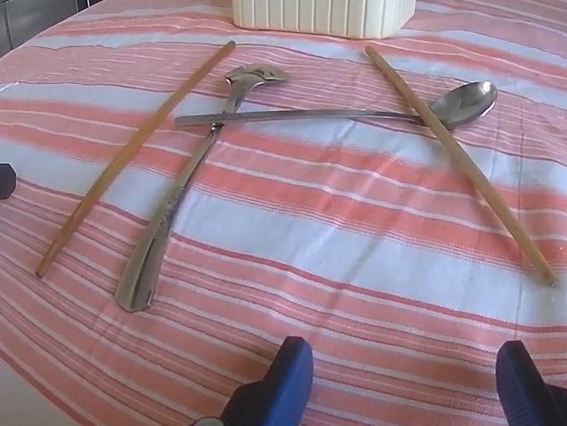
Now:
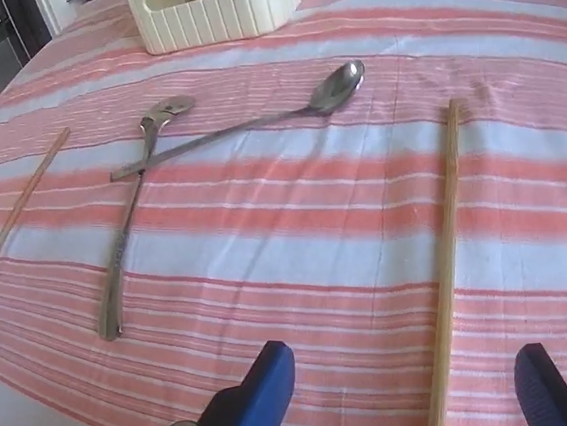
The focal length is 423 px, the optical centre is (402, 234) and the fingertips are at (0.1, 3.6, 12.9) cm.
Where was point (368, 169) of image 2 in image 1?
[499, 195]
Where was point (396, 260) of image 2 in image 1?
[540, 298]
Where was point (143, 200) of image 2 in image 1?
[213, 158]
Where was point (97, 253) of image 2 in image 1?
[139, 202]
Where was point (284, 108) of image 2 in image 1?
[398, 110]
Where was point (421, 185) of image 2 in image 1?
[561, 223]
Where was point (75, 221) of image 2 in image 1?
[119, 160]
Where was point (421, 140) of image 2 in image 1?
[555, 180]
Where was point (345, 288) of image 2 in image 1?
[480, 317]
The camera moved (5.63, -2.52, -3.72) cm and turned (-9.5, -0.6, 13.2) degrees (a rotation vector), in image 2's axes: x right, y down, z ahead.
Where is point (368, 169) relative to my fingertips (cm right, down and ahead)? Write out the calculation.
Same point in image 1: (499, 195)
Lens distortion: small
Corrected for the turn = (499, 195) rotated by (9.5, 0.6, -13.2) degrees = (487, 100)
Disparity in x = 487 - 368 = 119 px
Pixels from centre = 487 - 402 = 85 px
Depth = (focal length * move right - pixels from centre * move ahead) / disparity = (423 * 5.63 - 85 * (-3.72)) / 119 = (2381.49 - (-316.2)) / 119 = 2697.69 / 119 = 22.7 cm
Right of the camera = (x - centre x) * depth / focal length = (368 - 402) * 22.7 / 423 = -1.8 cm
Down from the camera = (y - centre y) * depth / focal length = (169 - 234) * 22.7 / 423 = -3.5 cm
Offset = (right, down, depth) - fingertips = (-1.8, -3.5, 22.7) - (0.1, 3.6, 12.9) = (-1.9, -7.1, 9.8) cm
Between the fingers? no
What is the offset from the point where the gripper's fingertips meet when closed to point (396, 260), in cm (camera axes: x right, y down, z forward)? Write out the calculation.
Same point in image 1: (540, 298)
Lens distortion: small
Corrected for the turn = (540, 298) rotated by (9.5, 0.6, -13.2) degrees = (547, 195)
Disparity in x = 547 - 396 = 151 px
Pixels from centre = 547 - 402 = 145 px
Depth = (focal length * move right - pixels from centre * move ahead) / disparity = (423 * 5.63 - 145 * (-3.72)) / 151 = (2381.49 - (-539.4)) / 151 = 2920.89 / 151 = 19.3 cm
Right of the camera = (x - centre x) * depth / focal length = (396 - 402) * 19.3 / 423 = -0.3 cm
Down from the camera = (y - centre y) * depth / focal length = (260 - 234) * 19.3 / 423 = 1.2 cm
Offset = (right, down, depth) - fingertips = (-0.3, 1.2, 19.3) - (0.1, 3.6, 12.9) = (-0.4, -2.4, 6.4) cm
Between the fingers? no
